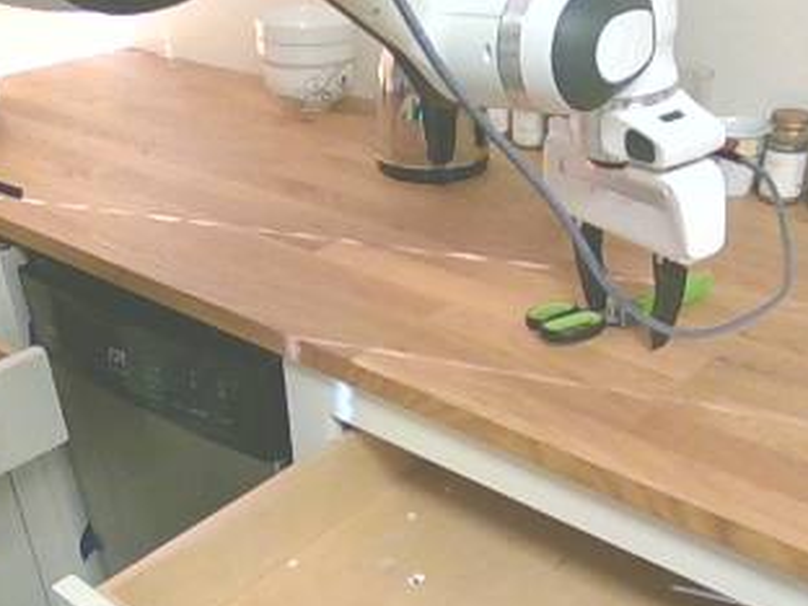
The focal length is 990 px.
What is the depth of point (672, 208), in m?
0.764
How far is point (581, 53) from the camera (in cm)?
65.9
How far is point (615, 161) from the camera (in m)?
0.794
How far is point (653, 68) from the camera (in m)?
0.747
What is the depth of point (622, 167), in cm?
79.3
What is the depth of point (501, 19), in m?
0.681
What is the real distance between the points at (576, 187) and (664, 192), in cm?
11.4
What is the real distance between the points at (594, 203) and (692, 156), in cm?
12.5
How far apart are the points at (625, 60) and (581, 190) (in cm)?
18.4
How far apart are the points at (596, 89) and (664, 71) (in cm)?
10.6
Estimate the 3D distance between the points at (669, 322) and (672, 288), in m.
0.035
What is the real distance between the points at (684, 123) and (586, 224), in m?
0.156
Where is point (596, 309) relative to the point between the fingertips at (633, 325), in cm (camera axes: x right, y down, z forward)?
-2.9, -1.7, 2.5
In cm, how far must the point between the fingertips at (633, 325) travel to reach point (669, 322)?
5.6
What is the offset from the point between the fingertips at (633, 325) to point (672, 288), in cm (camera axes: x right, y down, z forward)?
1.6, -2.4, -7.6
